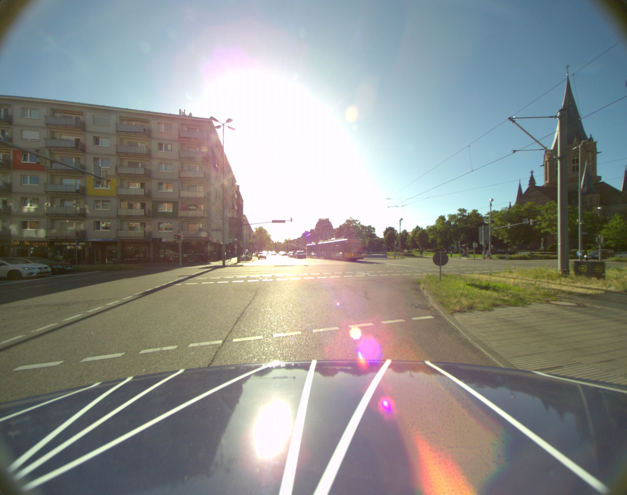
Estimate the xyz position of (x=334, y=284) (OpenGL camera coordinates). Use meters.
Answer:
(0.88, -1.52, -9.79)

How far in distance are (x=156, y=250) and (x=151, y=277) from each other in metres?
22.9

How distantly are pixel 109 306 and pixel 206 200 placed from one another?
27560mm

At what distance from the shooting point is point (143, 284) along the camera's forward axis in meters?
11.2

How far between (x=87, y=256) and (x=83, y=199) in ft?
24.6

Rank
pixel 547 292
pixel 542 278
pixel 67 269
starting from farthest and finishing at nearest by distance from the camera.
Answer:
pixel 67 269 → pixel 542 278 → pixel 547 292

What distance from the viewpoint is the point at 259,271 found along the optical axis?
632 inches

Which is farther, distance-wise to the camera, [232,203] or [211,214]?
[232,203]

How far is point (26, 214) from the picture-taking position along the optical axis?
27447 millimetres

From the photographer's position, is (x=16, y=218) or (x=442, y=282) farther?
(x=16, y=218)

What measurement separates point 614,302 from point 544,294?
1.68m

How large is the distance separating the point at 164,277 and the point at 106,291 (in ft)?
13.3

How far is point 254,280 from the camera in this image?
456 inches

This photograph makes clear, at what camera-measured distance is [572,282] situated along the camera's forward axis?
27.7 ft

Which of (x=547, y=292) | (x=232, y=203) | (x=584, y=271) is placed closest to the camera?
(x=547, y=292)

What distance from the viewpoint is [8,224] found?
90.7 ft

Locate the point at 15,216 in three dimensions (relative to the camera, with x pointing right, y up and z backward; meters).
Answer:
(-36.96, 4.16, -27.19)

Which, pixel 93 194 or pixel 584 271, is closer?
pixel 584 271

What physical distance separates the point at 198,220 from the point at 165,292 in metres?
25.8

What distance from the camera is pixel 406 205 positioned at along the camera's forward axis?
21.5m

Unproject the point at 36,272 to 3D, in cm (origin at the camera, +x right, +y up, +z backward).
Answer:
(-1763, -145, -1394)

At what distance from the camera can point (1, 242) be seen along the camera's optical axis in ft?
88.6

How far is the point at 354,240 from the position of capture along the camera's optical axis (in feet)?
99.3
